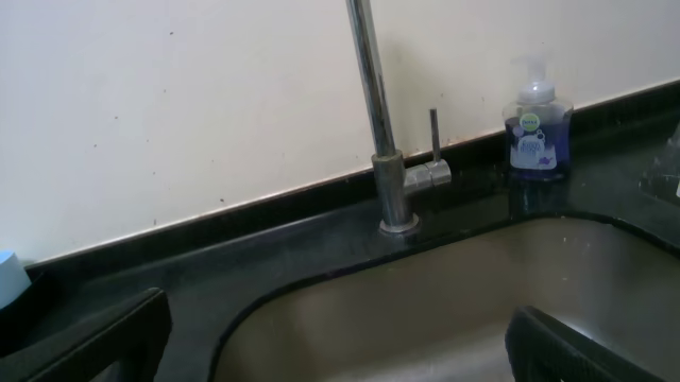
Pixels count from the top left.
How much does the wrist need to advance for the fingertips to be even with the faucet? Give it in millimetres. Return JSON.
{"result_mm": 306}

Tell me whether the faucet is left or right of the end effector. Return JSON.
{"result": "right"}

